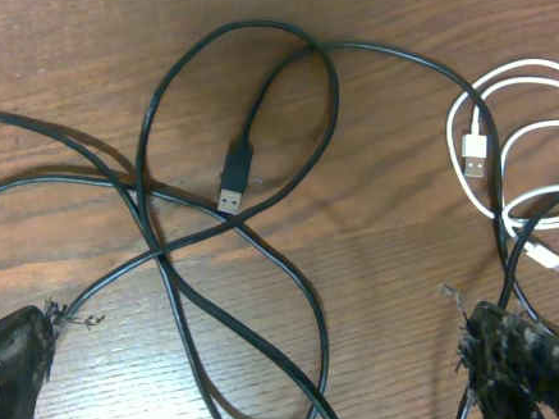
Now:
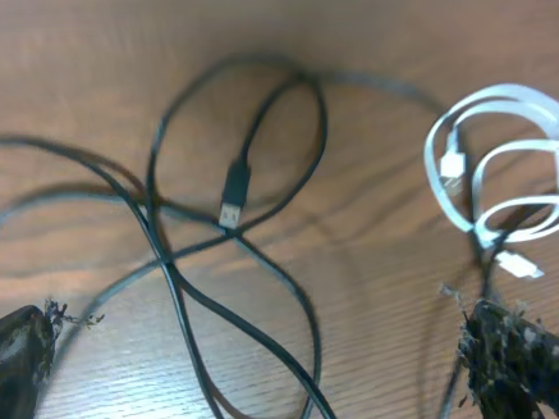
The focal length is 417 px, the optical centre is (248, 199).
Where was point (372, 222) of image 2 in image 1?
[386, 208]
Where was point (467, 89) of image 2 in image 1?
[493, 60]
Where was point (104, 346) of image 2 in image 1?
[92, 343]
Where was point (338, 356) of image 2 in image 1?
[346, 354]
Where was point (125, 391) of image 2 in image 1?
[117, 390]
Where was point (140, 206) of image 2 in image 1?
[129, 191]
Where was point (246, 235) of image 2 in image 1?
[247, 223]
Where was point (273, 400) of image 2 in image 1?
[275, 400]
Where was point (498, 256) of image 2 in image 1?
[523, 247]
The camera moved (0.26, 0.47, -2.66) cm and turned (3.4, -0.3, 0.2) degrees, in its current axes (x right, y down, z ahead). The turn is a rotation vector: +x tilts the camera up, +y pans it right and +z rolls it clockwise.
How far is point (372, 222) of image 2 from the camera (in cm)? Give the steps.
In image 1: (386, 208)
Lens distortion: small
With the camera's turn undone = (386, 208) rotated by (-3.4, 0.3, -0.2) degrees = (389, 232)
Shift in x = 389 − 372 = 17 px
Pixels from centre = 389 − 248 = 141 px
Depth = (focal length × move right − pixels from centre × move ahead) / shift = (417 × 0.26 − 141 × (-2.66)) / 17 = (108.42 − (-375.06)) / 17 = 483.48 / 17 = 28.4 cm
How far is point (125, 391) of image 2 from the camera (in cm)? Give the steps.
In image 1: (117, 390)
Lens distortion: small
With the camera's turn undone = (117, 390) rotated by (-3.4, 0.3, -0.2) degrees = (116, 421)
Shift in y = 421 − 391 = 30 px
Pixels from centre = 421 − 199 = 222 px
Depth = (focal length × move down − pixels from centre × move ahead) / shift = (417 × 0.47 − 222 × (-2.66)) / 30 = (195.99 − (-590.52)) / 30 = 786.51 / 30 = 26.2 cm
